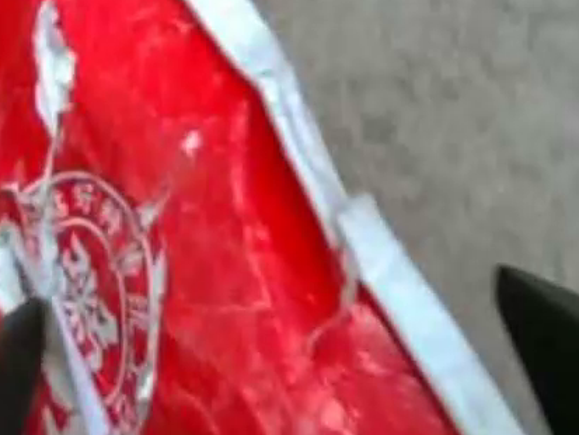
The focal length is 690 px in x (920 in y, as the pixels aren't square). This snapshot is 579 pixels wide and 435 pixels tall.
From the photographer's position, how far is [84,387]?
0.400ft

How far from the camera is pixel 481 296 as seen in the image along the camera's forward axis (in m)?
0.169

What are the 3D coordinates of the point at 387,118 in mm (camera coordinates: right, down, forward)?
(24, -19, 181)

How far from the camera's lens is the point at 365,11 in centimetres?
19.3

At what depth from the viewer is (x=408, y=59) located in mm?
189

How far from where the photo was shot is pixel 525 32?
7.86 inches

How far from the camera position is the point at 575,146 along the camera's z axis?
0.619 ft

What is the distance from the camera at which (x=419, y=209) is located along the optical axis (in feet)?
0.569

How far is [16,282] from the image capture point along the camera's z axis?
131 mm

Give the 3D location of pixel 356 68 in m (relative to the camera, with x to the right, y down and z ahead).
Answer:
(0.017, -0.029, 0.185)

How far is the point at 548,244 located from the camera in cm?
17.7
